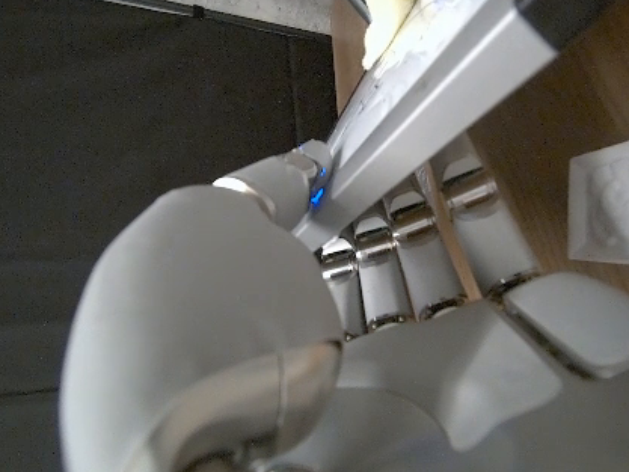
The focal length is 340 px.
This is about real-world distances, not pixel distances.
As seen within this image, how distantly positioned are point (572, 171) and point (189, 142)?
2.074ft

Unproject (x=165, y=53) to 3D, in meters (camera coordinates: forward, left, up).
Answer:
(0.750, 0.319, 0.363)

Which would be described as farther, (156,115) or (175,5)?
(175,5)

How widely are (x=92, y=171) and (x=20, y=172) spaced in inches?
3.77

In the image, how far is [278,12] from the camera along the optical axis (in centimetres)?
87.3

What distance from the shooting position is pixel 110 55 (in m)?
0.713

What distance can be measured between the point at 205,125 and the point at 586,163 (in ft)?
2.152

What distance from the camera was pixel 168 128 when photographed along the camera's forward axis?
666 millimetres

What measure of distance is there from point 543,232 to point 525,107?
97 mm

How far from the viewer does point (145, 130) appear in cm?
65.3

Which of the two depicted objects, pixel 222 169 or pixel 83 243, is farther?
pixel 222 169

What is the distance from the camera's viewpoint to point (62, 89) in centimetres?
65.0

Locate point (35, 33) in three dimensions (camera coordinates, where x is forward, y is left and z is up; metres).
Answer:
(0.692, 0.539, 0.361)

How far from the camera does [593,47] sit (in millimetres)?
215

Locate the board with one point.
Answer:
(466, 55)

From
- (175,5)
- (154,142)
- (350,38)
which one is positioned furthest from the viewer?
(175,5)

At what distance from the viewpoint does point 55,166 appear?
1.906ft

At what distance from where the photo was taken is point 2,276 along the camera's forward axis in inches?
19.36
